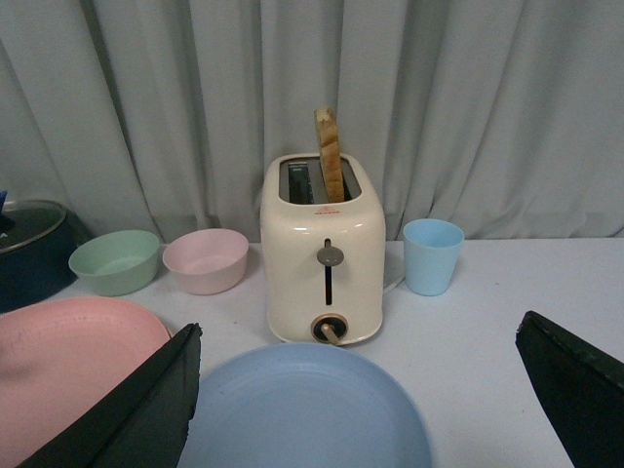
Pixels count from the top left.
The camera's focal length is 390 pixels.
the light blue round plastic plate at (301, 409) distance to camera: 37 centimetres.
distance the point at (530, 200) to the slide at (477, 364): Not found.
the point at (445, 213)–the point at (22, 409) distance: 58 centimetres.
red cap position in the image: Not in frame.
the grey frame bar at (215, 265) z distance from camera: Grey frame bar not visible.
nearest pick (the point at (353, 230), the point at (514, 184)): The point at (353, 230).
